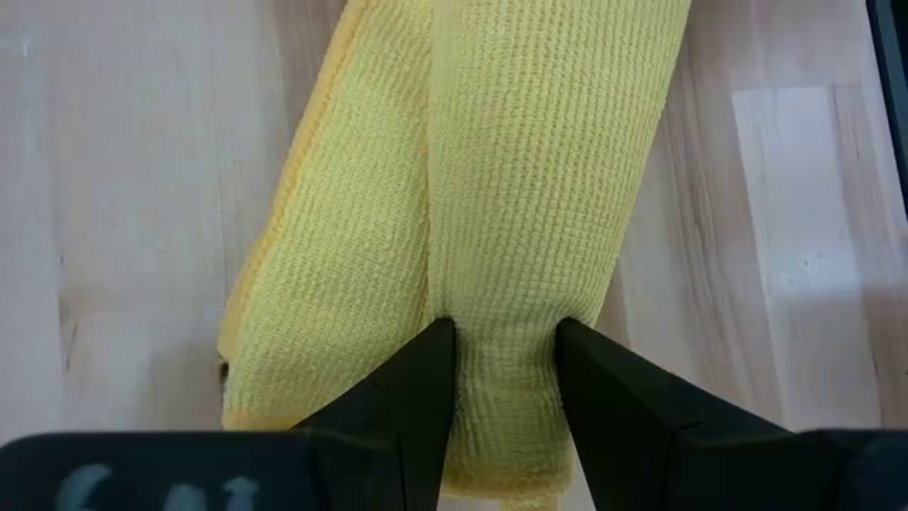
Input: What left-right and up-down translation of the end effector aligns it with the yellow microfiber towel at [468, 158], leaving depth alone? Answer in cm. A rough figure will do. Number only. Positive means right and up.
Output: [-1, +4]
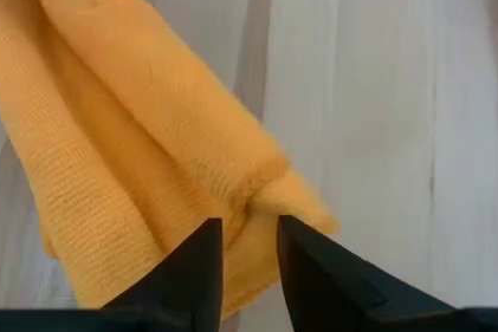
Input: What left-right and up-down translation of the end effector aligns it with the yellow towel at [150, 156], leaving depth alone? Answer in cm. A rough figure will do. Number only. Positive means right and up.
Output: [-3, +2]
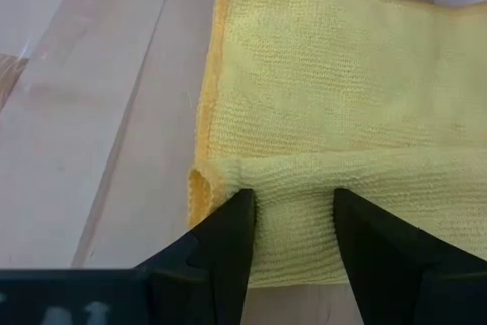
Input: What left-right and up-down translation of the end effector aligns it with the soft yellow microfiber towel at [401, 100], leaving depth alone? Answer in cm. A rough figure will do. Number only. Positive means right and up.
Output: [+5, +3]
